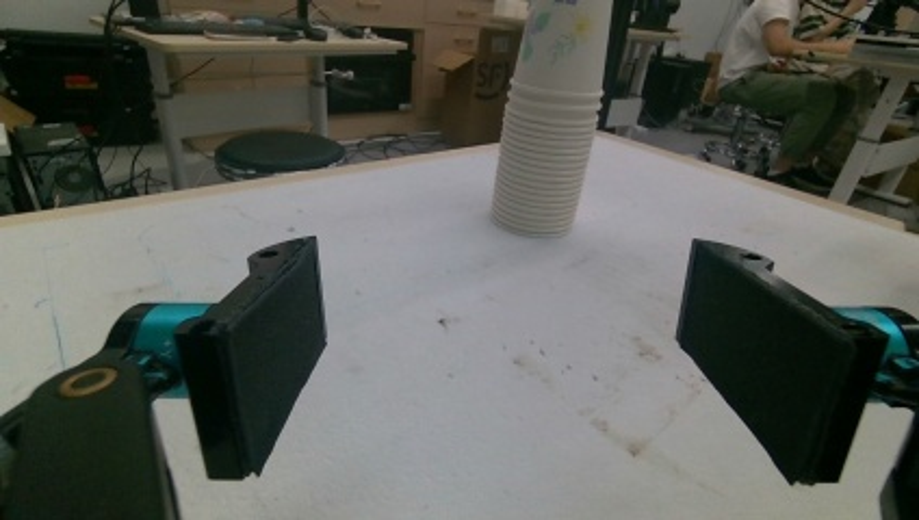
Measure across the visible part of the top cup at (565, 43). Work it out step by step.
Actual size ≈ 5.8 cm
Endpoints: (522, 38), (604, 48)
Apparent size = √((604 - 522)² + (48 - 38)²) = 83 px
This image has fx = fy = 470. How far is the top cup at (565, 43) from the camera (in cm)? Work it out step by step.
Distance from the camera = focal length · actual size / apparent size = 470 · 5.8 / 83 = 32.8 cm
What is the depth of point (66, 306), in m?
0.25
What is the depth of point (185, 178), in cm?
164.1
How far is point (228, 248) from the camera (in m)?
0.32
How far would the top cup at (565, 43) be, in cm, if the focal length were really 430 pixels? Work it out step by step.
Distance from the camera = focal length · actual size / apparent size = 430 · 5.8 / 83 = 30.0 cm
